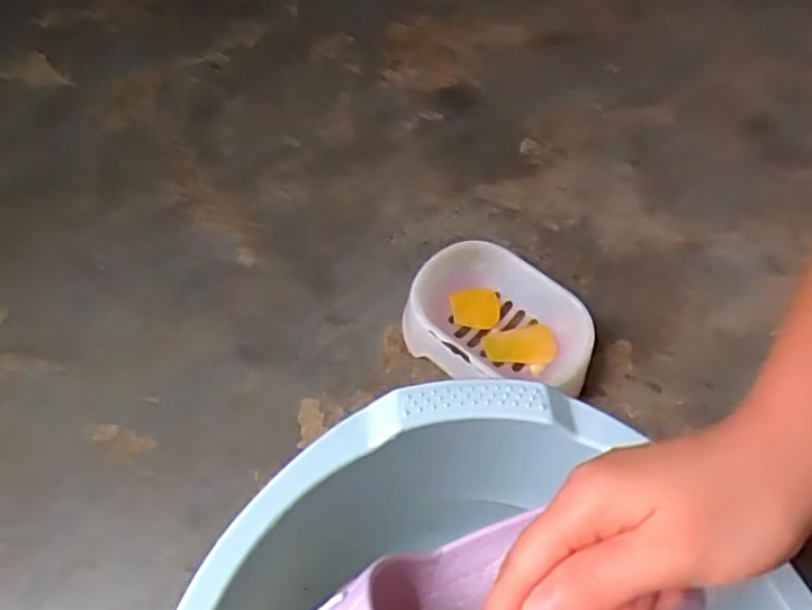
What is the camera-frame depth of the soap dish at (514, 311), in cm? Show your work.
Edge pixels: (408, 294), (594, 341)
Physical size across the view ≈ 16.6 cm
Size in the image = √((594 − 408)² + (341 − 294)²) = 192 px
Focal length ≈ 670 px
Distance = focal length × physical size / size in the image = 670 × 16.6 / 192 = 57.9 cm
